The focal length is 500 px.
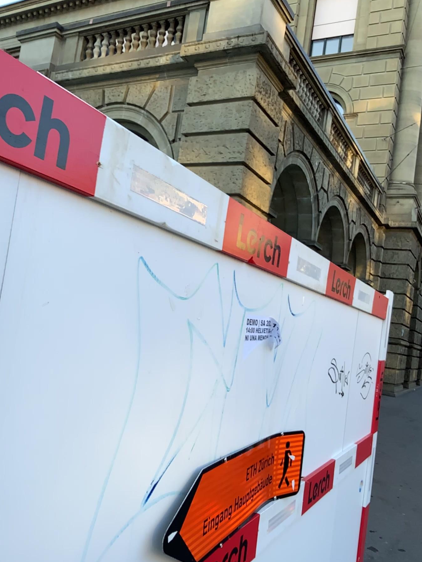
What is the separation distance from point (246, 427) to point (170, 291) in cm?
65

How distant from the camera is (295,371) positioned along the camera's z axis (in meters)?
1.98

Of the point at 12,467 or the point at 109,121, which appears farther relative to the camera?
the point at 109,121

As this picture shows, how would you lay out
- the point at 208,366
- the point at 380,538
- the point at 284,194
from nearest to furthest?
the point at 208,366 → the point at 284,194 → the point at 380,538

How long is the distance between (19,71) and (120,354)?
0.55 metres

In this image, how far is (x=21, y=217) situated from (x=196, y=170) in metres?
0.54

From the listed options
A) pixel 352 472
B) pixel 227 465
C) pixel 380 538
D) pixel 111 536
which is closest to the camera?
pixel 111 536

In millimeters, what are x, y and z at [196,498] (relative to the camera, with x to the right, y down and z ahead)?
(-38, 572, 1323)

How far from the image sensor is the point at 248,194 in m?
1.50

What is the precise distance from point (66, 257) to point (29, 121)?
0.23 m

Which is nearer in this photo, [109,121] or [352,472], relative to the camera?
[109,121]

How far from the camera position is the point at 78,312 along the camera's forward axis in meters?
0.92

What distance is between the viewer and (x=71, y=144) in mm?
844

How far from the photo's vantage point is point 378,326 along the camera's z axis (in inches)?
127

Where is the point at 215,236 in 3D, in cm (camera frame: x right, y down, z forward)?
(1, -12, 131)

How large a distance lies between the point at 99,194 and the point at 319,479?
70.4 inches

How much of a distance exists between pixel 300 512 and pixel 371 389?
4.61 feet

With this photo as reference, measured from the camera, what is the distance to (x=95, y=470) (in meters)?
0.98

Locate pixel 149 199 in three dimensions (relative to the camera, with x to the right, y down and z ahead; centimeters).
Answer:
(-13, -17, 105)

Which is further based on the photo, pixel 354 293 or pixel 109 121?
pixel 354 293

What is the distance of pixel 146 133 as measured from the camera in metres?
1.05

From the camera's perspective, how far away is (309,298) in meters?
2.09

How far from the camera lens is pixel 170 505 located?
1.23 meters
